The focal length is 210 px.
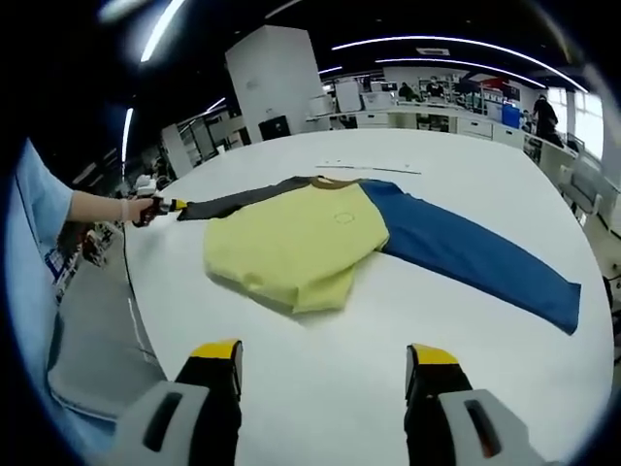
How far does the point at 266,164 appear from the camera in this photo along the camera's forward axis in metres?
0.713

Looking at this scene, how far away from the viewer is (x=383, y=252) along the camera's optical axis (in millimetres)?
246

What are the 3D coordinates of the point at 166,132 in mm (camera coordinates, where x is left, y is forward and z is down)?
(4306, 3812, -3218)

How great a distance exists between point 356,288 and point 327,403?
121mm

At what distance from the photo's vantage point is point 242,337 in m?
0.193

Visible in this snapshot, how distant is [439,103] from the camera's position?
337.0cm

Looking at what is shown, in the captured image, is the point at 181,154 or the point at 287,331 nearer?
the point at 287,331

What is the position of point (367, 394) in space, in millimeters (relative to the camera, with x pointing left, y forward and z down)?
(-37, 129, 116)

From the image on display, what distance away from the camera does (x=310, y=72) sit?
2294 mm

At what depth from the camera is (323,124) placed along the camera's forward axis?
251.5 centimetres

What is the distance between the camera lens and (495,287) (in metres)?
0.162

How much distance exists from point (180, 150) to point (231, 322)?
6362mm

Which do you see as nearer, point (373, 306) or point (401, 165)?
point (373, 306)

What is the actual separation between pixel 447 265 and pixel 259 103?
3.162 m

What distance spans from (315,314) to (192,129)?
643.9 cm

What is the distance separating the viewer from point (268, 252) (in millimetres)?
267

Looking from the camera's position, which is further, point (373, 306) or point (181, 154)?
point (181, 154)

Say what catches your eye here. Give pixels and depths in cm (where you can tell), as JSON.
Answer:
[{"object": "long-sleeved garment", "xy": [291, 248], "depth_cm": 27.2}, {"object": "broad white desk", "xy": [506, 369]}]
